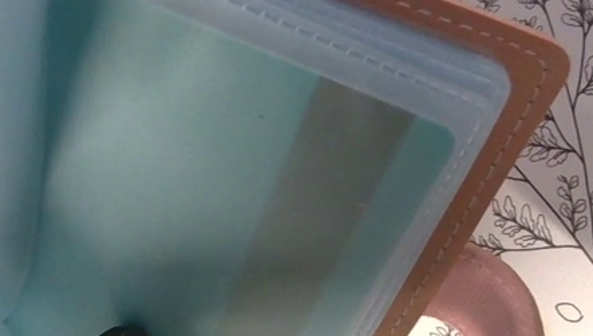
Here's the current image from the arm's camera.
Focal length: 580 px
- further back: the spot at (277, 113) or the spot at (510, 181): the spot at (510, 181)
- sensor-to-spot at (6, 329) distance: 9.5 centimetres
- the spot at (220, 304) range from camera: 9.3 centimetres
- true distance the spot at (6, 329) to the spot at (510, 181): 11.0 centimetres
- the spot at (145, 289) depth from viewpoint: 9.3 centimetres
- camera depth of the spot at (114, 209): 8.4 centimetres
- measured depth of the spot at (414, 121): 7.0 centimetres
